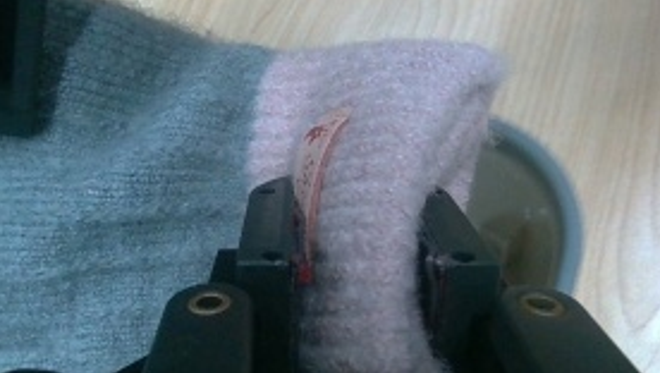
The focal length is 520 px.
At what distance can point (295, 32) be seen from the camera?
30.7 cm

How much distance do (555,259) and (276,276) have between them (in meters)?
0.171

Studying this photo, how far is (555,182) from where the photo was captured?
8.79 inches

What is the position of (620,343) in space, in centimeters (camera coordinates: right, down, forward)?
(11.2, 6.1, 20.4)

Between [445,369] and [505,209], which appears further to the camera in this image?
[505,209]

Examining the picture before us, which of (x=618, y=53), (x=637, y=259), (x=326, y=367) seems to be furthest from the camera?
(x=618, y=53)

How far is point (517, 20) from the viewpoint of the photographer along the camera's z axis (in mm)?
266

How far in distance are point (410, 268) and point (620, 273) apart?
167 mm

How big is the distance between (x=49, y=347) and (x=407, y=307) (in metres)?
0.075

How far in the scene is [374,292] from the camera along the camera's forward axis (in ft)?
0.270

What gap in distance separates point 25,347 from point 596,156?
0.739 feet

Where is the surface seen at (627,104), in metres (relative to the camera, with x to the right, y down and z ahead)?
(0.130, -0.036, 0.236)

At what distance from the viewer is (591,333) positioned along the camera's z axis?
67 mm

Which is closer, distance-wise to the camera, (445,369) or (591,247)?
(445,369)

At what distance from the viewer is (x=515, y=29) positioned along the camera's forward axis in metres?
0.265

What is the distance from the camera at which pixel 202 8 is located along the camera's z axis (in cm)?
34.0

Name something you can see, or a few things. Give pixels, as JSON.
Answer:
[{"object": "grey knit glove", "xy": [63, 206]}, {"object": "pale pink cuff", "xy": [388, 108]}]

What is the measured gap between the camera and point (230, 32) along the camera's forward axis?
32.4 centimetres
